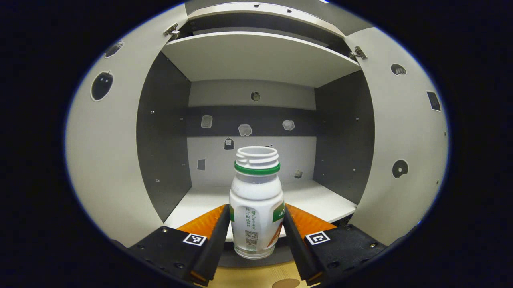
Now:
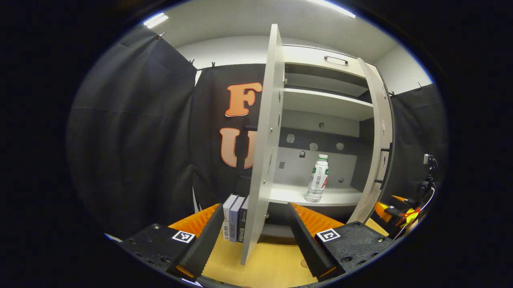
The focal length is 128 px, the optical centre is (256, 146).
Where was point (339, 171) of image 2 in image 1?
[292, 161]
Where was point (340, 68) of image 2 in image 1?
[279, 12]
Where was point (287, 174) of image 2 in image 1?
[211, 177]
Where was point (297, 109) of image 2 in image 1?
[214, 77]
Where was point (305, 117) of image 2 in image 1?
[228, 88]
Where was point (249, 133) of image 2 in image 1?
hidden
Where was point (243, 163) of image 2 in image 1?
hidden
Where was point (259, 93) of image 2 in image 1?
hidden
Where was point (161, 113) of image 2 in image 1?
out of view
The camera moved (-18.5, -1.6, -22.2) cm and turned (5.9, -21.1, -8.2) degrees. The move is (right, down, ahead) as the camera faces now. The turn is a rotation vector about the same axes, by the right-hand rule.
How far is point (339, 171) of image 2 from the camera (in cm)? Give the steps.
Match in image 1: (292, 161)
Lens distortion: too large to triangulate
Depth by eye ≈ 61.0 cm
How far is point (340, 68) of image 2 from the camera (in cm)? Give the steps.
Match in image 1: (279, 12)
Lens distortion: too large to triangulate
Depth by eye ≈ 36.2 cm
